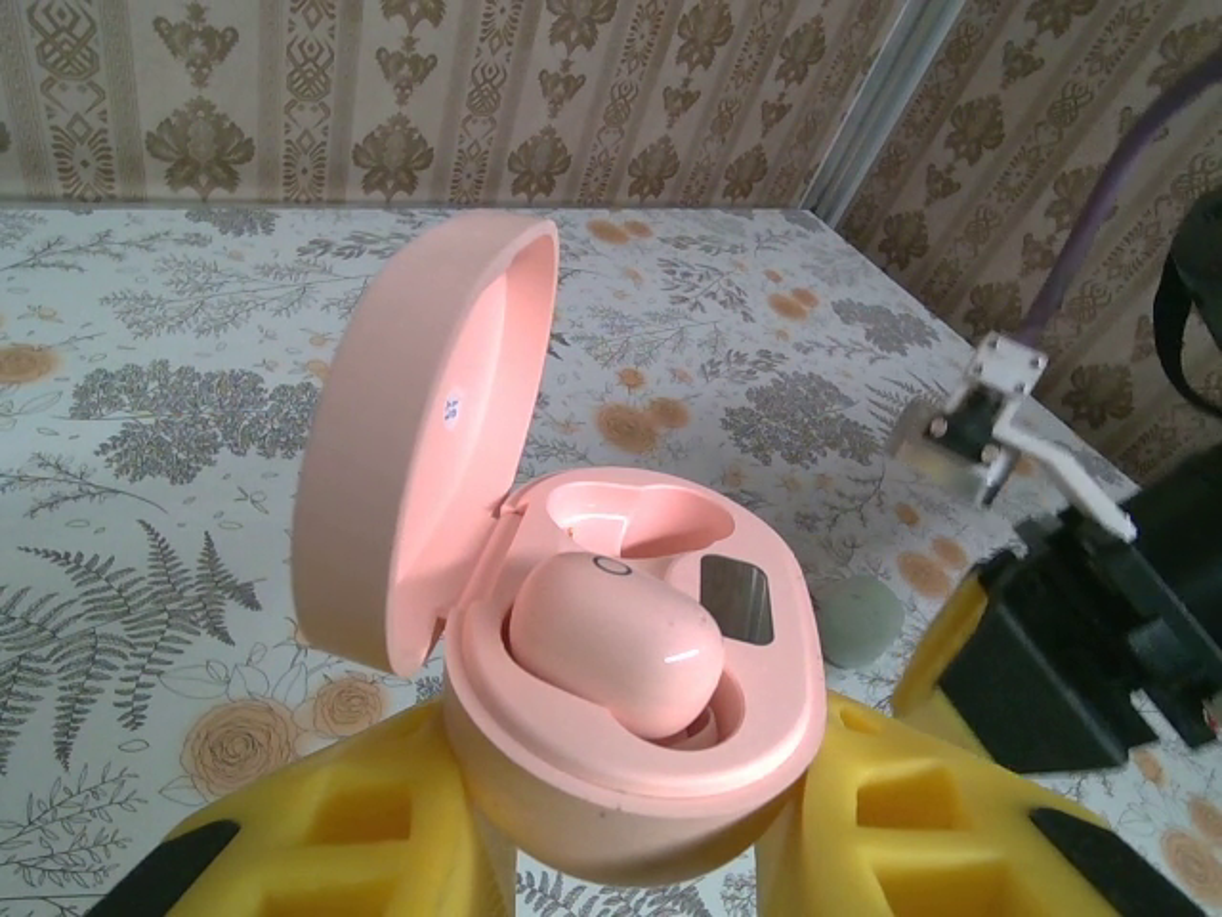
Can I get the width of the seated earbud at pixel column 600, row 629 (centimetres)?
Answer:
1.3 centimetres.
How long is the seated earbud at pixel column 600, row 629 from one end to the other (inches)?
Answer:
0.8 inches.
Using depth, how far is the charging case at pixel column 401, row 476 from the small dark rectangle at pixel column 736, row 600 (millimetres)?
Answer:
43 millimetres.
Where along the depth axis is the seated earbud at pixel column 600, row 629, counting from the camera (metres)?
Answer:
0.067 metres.
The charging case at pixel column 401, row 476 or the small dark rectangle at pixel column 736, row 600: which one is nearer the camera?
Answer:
The charging case.
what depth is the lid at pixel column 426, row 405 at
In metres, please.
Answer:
0.060 metres.
